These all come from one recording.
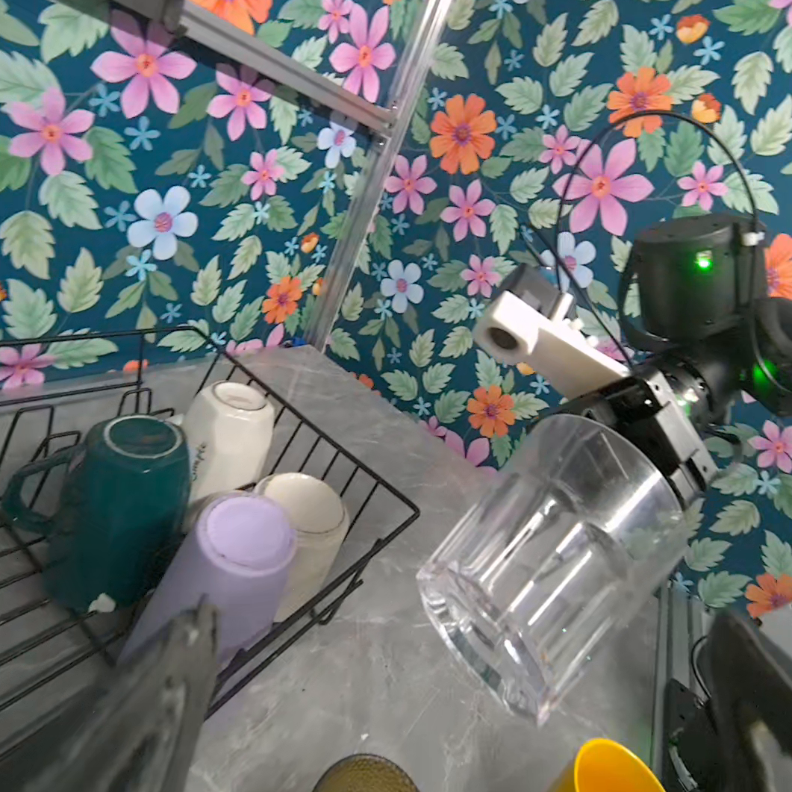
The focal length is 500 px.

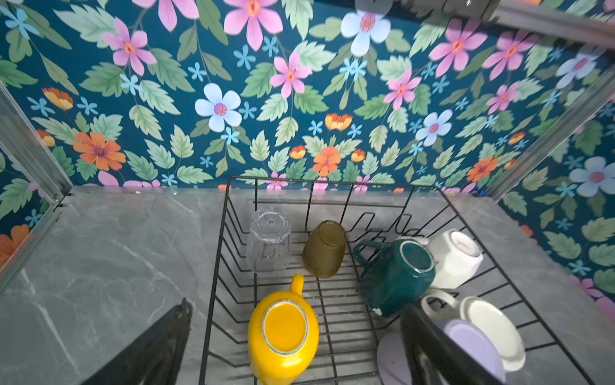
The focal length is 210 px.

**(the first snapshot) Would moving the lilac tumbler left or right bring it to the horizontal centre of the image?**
right

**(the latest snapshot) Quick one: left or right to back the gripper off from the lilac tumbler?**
left

